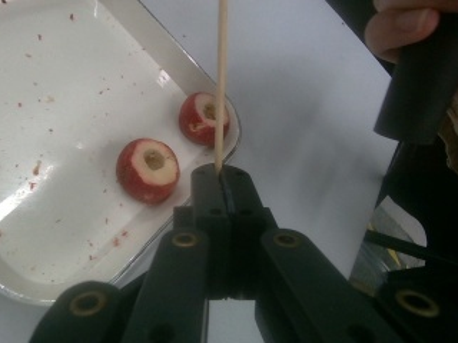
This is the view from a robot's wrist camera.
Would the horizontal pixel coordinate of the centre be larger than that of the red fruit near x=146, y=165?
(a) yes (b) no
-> (a)
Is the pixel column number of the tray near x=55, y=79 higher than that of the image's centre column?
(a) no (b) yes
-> (a)
